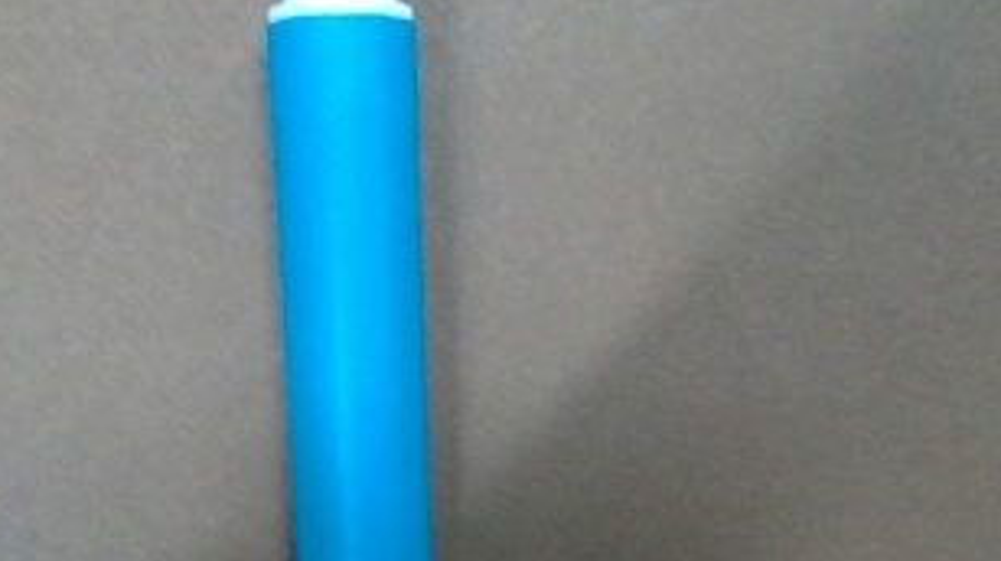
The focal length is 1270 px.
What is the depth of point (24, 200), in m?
0.140
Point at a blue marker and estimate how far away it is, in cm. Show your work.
Pixel: (357, 468)
Opposite edges: (296, 540), (436, 535)
Size in pixels = √((436 - 296)² + (540 - 535)²) = 140 px
True size ≈ 1.5 cm
Depth = focal length × true size / size in pixels = 1270 × 1.5 / 140 = 13.6 cm
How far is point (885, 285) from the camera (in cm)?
14.8
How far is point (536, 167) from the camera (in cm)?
14.3
